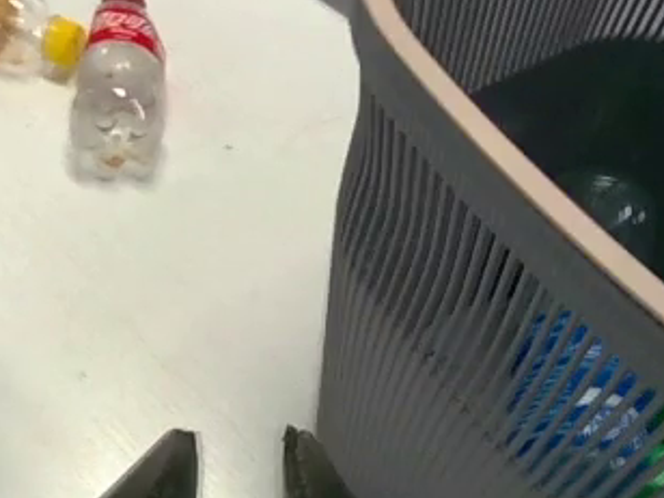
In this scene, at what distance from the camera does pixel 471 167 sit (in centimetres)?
21.0

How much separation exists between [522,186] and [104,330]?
1.172 feet

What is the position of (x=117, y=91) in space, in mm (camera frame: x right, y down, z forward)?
(-139, -101, 553)

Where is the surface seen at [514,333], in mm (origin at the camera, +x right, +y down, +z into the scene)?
(51, 24, 242)

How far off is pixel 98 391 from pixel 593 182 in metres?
0.295

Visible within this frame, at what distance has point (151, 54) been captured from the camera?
575 millimetres

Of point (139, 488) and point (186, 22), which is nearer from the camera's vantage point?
point (139, 488)

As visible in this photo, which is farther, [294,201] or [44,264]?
[294,201]

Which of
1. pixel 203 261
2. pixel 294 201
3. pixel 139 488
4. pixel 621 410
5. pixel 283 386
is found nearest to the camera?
pixel 139 488

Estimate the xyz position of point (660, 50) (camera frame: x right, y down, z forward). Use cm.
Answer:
(14.9, -8.9, 40.8)

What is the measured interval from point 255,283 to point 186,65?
20.5 centimetres

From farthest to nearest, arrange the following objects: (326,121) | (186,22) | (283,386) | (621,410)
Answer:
(186,22) → (326,121) → (283,386) → (621,410)

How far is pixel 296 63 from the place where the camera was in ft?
2.178

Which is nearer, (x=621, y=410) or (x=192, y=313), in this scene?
(x=621, y=410)

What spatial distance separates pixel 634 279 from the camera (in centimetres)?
18.0

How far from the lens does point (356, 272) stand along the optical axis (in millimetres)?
325

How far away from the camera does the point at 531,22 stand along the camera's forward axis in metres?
0.366

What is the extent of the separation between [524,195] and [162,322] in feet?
1.146

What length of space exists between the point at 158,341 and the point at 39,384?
2.88 inches

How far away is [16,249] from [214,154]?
0.151 metres

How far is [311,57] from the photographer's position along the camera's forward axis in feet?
2.197

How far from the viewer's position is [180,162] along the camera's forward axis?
58.7cm

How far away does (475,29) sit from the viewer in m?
0.342
